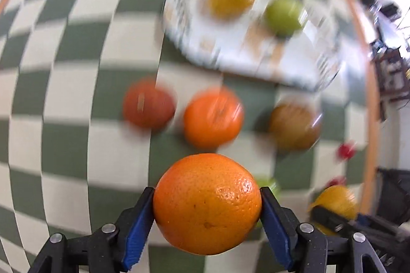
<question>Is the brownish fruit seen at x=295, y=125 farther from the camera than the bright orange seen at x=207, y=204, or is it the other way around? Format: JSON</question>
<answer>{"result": "brownish fruit"}</answer>
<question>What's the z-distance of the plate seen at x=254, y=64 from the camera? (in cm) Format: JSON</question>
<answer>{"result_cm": 22.4}</answer>
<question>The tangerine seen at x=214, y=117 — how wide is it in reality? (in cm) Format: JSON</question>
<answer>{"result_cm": 6.9}</answer>
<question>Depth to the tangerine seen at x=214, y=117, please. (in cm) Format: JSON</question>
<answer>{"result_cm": 18.9}</answer>
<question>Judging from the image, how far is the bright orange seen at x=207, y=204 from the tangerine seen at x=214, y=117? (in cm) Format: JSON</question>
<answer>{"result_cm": 11.4}</answer>
